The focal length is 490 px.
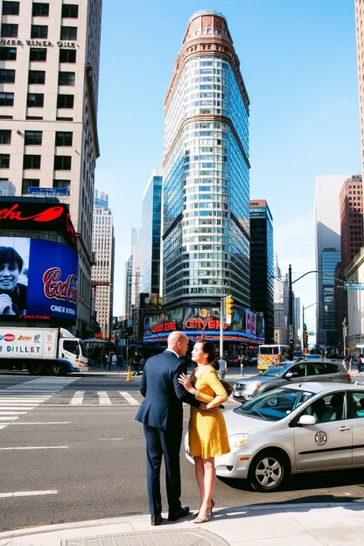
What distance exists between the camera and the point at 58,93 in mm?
59938

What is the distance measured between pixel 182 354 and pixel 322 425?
331 cm

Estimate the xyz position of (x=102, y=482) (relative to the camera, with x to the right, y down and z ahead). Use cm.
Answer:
(-116, 308, 714)

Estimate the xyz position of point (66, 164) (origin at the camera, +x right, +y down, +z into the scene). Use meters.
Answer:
(-14.05, -13.20, 58.94)

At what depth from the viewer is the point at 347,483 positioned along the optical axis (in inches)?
299

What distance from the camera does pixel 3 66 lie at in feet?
199

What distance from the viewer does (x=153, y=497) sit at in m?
5.06

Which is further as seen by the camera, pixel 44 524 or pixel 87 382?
pixel 87 382

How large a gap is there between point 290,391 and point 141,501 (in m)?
3.32

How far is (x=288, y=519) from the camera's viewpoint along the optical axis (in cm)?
522

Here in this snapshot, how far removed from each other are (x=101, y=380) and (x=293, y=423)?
24.1 meters

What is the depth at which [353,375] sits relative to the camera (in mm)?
40312

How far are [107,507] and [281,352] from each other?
142ft

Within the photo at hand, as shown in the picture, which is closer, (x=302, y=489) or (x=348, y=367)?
(x=302, y=489)

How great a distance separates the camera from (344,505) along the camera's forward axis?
5.84 metres

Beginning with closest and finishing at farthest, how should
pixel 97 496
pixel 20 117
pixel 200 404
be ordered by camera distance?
1. pixel 200 404
2. pixel 97 496
3. pixel 20 117

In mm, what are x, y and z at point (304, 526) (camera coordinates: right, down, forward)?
(1269, 2614, 5020)

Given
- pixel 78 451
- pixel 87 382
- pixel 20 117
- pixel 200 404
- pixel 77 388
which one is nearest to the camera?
pixel 200 404

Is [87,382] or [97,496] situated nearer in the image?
[97,496]

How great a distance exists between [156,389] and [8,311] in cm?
3828

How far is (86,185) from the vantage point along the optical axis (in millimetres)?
66938

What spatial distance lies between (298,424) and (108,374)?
32.3 m

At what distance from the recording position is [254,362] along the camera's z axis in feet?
248
